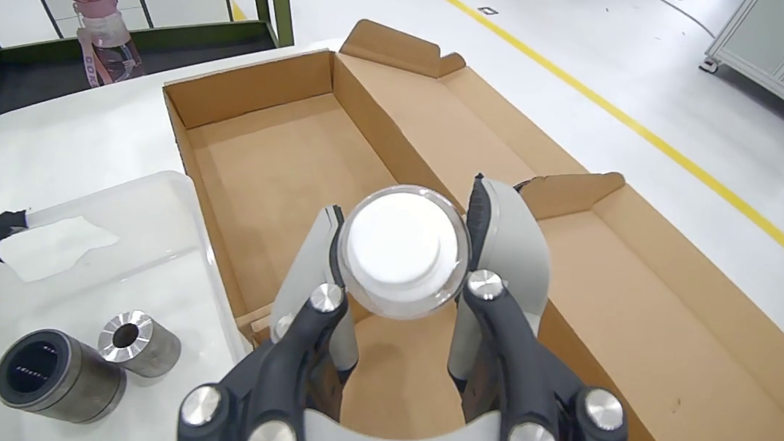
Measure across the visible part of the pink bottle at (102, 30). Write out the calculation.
Actual size ≈ 9.1 cm
Opposite edges: (77, 37), (125, 25)
Size in the image = √((125 − 77)² + (37 − 25)²) = 49 px
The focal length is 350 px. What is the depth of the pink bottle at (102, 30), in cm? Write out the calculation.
Depth = focal length × actual size / size in the image = 350 × 9.1 / 49 = 65.0 cm
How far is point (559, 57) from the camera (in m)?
2.007
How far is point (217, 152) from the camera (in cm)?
42.4
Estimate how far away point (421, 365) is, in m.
0.304
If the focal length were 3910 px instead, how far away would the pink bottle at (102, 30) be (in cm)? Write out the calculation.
Depth = focal length × actual size / size in the image = 3910 × 9.1 / 49 = 726.1 cm
